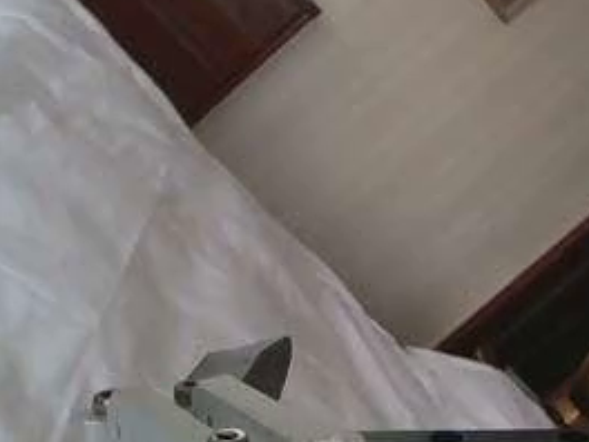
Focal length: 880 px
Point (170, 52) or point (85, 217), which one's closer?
point (85, 217)
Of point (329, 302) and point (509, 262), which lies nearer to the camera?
point (329, 302)
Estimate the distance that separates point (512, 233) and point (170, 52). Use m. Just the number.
1.74
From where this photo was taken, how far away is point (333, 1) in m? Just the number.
3.49
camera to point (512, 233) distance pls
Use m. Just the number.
3.90
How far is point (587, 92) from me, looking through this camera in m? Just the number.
3.66
